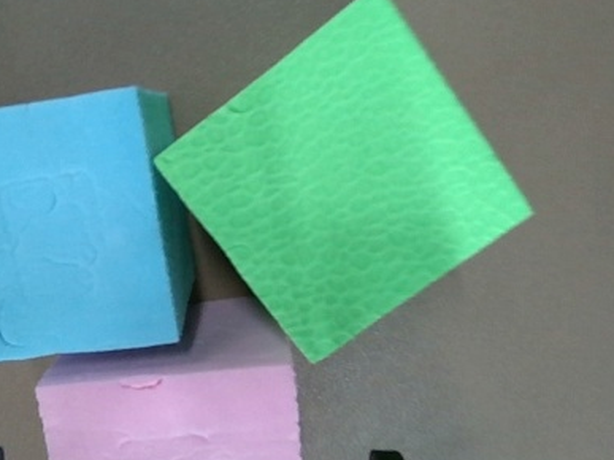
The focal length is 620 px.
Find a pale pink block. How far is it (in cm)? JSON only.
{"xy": [176, 448], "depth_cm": 15.2}
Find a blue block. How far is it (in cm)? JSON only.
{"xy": [42, 226], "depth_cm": 14.1}
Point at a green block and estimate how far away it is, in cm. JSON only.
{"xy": [345, 181], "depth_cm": 13.3}
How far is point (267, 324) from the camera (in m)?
0.180
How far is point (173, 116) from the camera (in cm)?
19.2
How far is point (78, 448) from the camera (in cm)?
15.2
